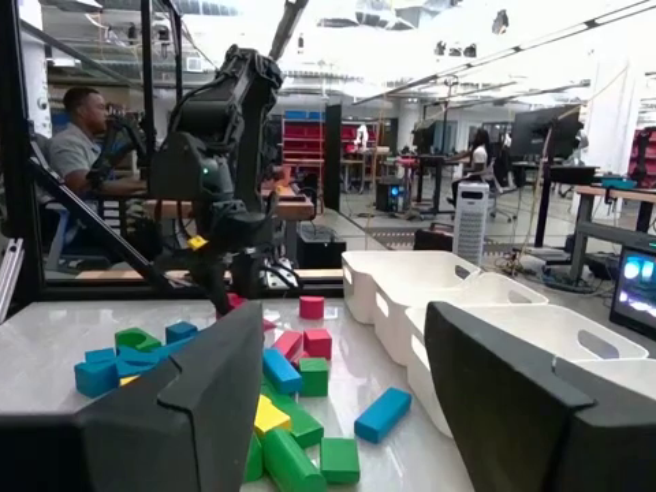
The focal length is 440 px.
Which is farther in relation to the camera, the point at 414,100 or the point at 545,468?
the point at 414,100

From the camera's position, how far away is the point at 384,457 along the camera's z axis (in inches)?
14.94

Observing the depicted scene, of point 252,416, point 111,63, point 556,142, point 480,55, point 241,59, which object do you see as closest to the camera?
point 252,416

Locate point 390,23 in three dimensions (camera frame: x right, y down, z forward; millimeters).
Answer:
(645, -2335, 4680)

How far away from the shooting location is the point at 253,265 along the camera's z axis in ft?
2.430

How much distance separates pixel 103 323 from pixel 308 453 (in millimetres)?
415

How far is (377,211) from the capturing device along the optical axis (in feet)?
16.226

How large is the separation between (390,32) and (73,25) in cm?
322.7

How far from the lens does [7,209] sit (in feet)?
2.221

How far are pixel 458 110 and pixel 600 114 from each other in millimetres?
1399

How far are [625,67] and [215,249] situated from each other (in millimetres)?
4637

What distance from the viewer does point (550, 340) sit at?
1.752 ft

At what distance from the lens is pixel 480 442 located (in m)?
0.082

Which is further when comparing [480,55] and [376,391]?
[480,55]

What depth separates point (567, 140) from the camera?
361.0cm

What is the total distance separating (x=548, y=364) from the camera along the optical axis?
73 mm

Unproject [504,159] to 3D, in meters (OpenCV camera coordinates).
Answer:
(1.514, -0.747, 3.904)

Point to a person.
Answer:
(78,137)
